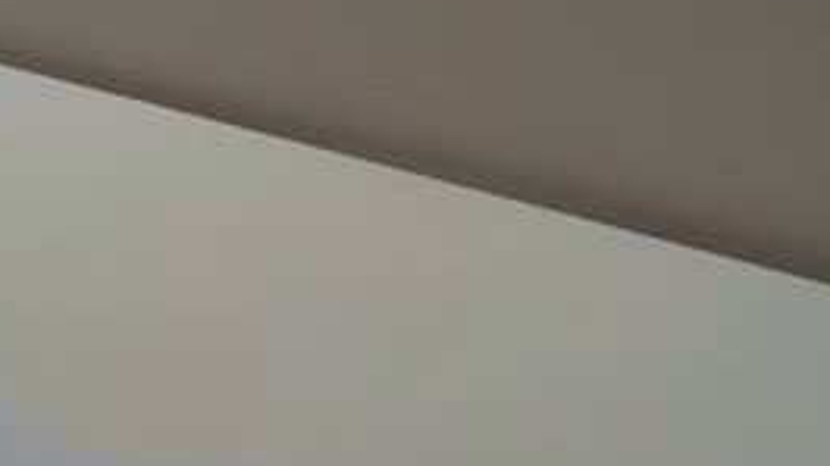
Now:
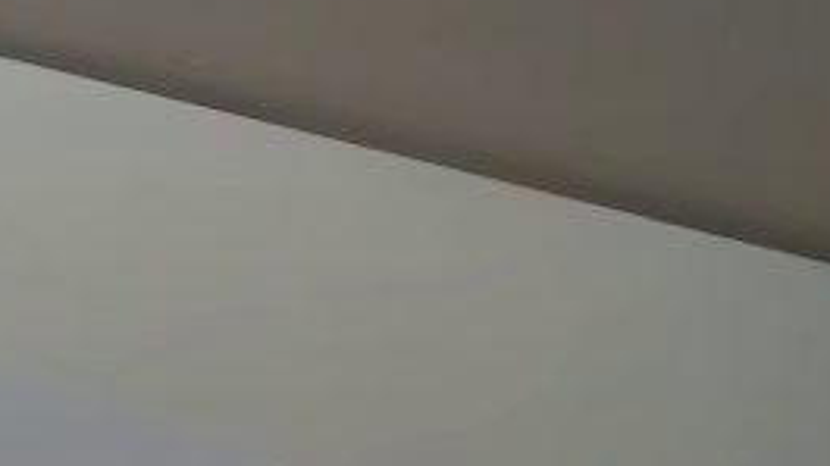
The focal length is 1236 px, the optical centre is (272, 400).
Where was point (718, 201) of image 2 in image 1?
out of view
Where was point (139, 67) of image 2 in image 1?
[532, 181]
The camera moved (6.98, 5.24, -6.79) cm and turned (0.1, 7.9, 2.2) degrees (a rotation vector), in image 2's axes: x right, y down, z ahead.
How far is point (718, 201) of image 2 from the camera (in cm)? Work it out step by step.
In image 1: out of view, so can't triangulate
Estimated depth ~ 39.0 cm
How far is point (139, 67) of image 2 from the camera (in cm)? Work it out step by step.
In image 1: (532, 181)
Lens distortion: small
Corrected for the turn = (532, 181) rotated by (-0.1, -7.9, -2.2) degrees = (350, 181)
Parallax in x = 350 - 139 = 211 px
Pixels from centre = 350 - 272 = 78 px
Depth = (focal length * move right - pixels from centre * move ahead) / parallax = (1236 * 6.98 - 78 * (-6.79)) / 211 = (8627.28 - (-529.62)) / 211 = 9156.9 / 211 = 43.4 cm
